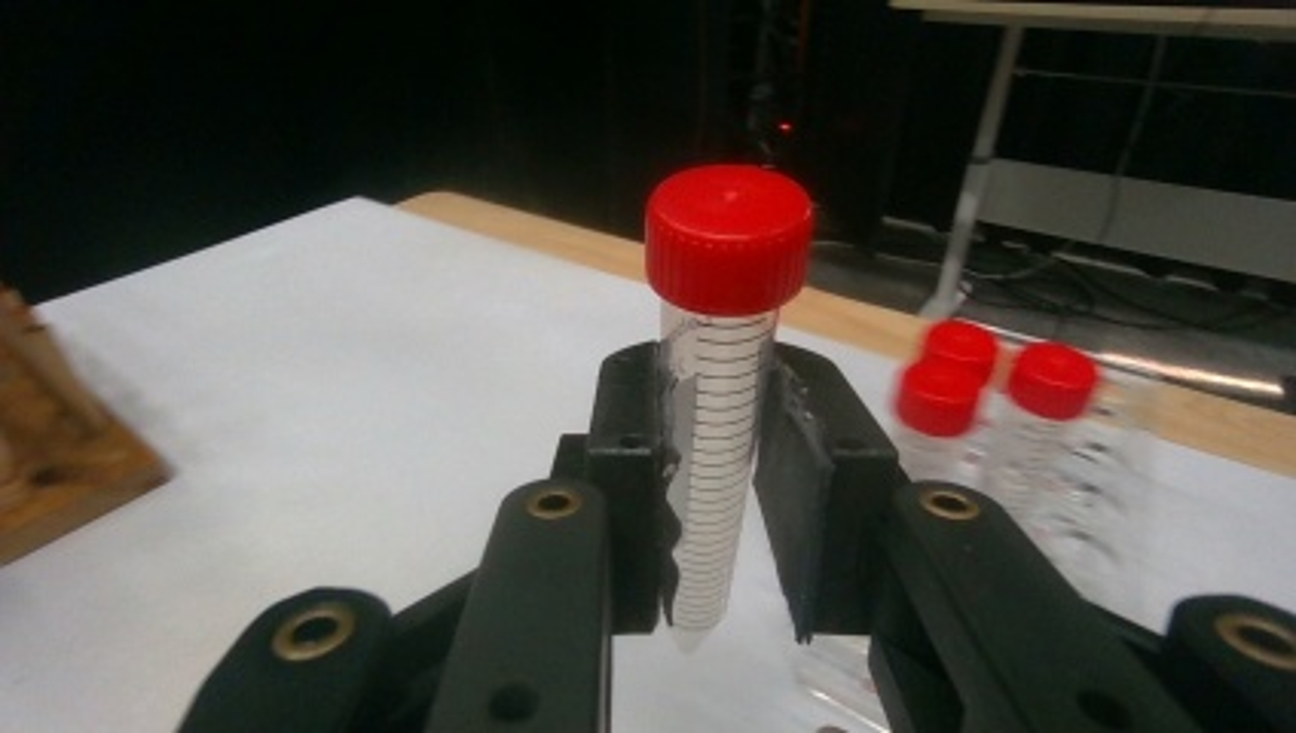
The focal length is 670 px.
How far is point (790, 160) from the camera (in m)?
2.031
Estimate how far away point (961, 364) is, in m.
0.170
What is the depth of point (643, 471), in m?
0.074
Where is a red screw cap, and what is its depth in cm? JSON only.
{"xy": [936, 395], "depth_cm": 15.9}
